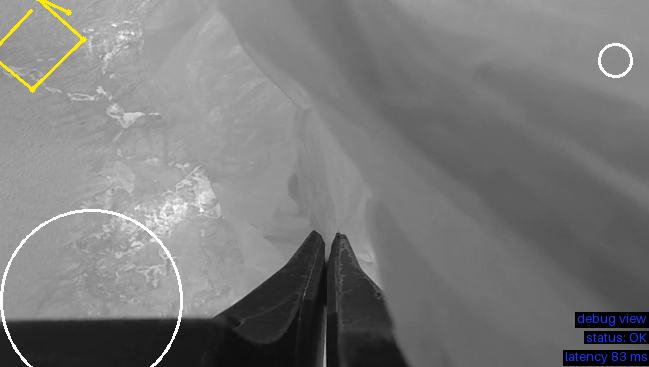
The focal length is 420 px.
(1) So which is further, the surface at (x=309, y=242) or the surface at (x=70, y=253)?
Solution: surface at (x=70, y=253)
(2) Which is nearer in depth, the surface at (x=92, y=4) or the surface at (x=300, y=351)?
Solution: surface at (x=300, y=351)
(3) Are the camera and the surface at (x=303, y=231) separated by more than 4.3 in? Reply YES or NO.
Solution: YES
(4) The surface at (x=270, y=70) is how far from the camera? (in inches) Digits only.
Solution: 9.4
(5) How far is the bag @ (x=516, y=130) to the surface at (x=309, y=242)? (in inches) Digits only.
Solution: 6.6
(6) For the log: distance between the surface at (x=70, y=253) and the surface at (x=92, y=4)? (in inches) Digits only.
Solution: 5.5
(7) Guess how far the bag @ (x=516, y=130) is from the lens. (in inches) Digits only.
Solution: 9.4
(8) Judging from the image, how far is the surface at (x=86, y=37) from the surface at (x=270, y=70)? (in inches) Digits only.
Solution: 3.7
